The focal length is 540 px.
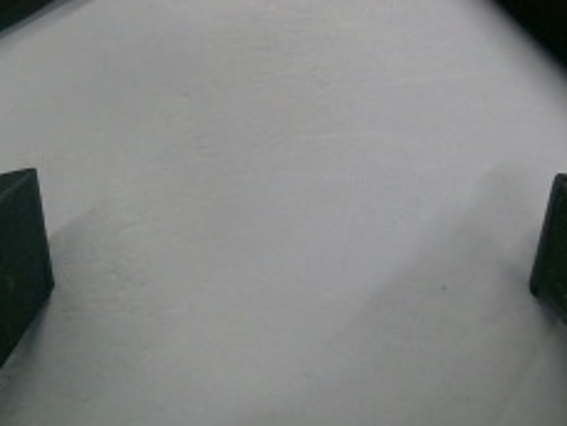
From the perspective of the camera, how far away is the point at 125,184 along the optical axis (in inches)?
4.18

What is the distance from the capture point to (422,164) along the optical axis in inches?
4.45

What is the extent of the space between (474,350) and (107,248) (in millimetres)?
70

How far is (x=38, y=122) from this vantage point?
0.362ft

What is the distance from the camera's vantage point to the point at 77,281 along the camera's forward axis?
0.097 meters

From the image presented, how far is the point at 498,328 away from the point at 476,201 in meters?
0.025

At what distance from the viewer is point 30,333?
93 millimetres

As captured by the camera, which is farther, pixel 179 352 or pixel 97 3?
pixel 97 3

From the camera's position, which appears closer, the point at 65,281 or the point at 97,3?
the point at 65,281

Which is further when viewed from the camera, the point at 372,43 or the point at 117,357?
the point at 372,43

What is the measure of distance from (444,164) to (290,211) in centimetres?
3.4

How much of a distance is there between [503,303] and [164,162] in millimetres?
71

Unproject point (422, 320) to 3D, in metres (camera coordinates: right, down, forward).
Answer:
(0.025, 0.020, 0.099)

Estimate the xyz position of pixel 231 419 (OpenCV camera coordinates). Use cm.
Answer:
(-0.9, 3.5, 9.0)

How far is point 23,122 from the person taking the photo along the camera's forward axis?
0.361 feet

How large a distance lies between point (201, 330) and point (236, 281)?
1.1 cm

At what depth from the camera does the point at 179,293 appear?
9.8 cm

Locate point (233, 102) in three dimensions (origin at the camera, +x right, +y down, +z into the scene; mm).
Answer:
(-11, -24, 116)

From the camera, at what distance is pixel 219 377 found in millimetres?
92

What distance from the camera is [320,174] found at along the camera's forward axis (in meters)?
0.110

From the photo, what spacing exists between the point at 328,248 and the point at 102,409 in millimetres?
49
